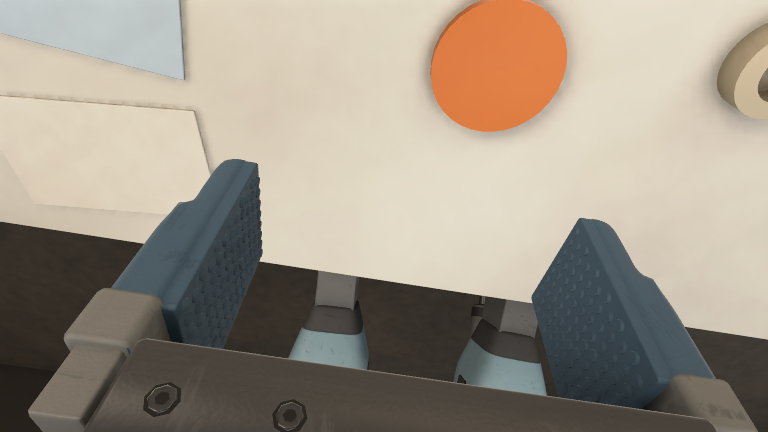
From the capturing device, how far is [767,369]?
1.747m

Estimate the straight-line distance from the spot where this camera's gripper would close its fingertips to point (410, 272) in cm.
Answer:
29.8

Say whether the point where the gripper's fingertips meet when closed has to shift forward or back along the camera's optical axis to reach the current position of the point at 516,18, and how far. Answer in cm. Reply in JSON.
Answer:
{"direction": "forward", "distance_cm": 12.6}

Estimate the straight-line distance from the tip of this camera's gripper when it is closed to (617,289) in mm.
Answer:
59

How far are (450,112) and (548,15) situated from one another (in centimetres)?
8.5

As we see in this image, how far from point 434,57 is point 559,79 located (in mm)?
87

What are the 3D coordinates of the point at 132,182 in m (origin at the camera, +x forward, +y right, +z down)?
(0.366, -0.225, -0.030)

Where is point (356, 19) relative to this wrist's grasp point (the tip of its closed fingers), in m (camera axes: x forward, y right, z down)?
(0.141, -0.026, -0.137)

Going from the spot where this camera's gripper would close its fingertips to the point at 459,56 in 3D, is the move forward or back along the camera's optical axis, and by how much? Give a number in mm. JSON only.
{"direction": "forward", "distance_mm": 143}

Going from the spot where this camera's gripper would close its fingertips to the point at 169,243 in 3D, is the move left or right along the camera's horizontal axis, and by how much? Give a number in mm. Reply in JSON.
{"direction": "left", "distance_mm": 54}

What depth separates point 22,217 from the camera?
406mm

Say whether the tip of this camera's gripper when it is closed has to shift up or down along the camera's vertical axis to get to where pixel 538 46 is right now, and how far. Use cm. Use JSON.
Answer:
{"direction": "up", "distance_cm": 11.7}

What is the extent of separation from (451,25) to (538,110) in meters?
0.088

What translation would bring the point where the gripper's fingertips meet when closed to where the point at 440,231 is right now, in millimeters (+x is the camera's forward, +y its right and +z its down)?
(254, 45, 8)

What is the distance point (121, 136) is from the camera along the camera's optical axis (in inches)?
13.25

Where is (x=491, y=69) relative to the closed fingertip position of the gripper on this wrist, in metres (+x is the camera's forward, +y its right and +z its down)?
(0.147, 0.065, -0.106)

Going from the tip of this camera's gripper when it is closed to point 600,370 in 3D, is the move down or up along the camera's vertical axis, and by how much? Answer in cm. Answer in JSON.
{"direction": "down", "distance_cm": 3.1}

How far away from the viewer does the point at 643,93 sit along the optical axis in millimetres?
292

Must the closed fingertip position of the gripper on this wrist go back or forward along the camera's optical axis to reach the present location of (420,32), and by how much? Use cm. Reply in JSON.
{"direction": "forward", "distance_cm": 14.4}

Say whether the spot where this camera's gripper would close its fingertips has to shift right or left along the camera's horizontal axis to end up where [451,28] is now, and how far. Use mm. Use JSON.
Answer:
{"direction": "right", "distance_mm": 35}
